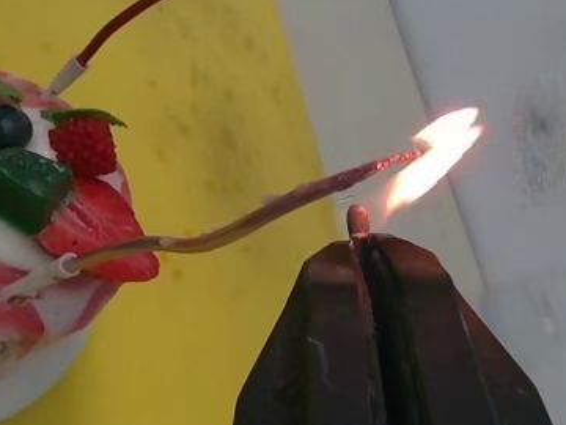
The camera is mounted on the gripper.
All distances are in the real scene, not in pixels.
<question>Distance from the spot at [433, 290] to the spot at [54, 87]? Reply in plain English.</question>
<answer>About 0.151 m apart.</answer>
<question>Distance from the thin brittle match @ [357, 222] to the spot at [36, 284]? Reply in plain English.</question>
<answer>About 0.095 m apart.</answer>
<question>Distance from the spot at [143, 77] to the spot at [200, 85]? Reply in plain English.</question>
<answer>About 0.043 m apart.</answer>
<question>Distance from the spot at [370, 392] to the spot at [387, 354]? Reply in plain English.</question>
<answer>About 0.009 m apart.</answer>
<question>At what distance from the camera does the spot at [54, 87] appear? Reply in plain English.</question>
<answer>The camera is 0.190 m from the spot at [54, 87].</answer>
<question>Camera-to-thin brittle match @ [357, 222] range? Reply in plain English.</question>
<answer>It's 0.108 m away.</answer>
